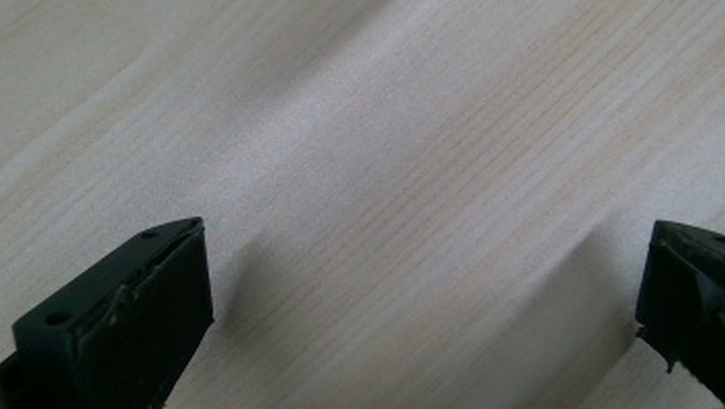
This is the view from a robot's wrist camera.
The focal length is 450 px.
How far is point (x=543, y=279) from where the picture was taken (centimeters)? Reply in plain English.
In camera coordinates, point (x=543, y=279) has a depth of 10.5 centimeters.

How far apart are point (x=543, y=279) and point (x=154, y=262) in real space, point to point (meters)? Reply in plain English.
The 3D distance between point (x=543, y=279) and point (x=154, y=262) comes to 0.084 meters.

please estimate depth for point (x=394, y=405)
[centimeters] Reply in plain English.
Point (x=394, y=405) appears at a camera distance of 10.3 centimeters.

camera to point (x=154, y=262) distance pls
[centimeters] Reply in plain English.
Seen from the camera, point (x=154, y=262) lies at a depth of 7.3 centimeters.

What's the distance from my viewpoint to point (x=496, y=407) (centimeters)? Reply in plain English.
From where the picture was taken, point (x=496, y=407) is about 10.1 centimeters away.

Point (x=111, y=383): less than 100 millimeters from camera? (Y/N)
Y

